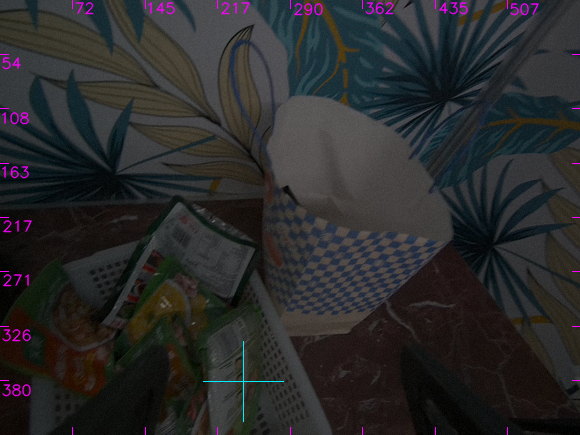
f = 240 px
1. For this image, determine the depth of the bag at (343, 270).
about 30.0 cm
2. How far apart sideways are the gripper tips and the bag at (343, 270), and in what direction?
right: 7.4 cm
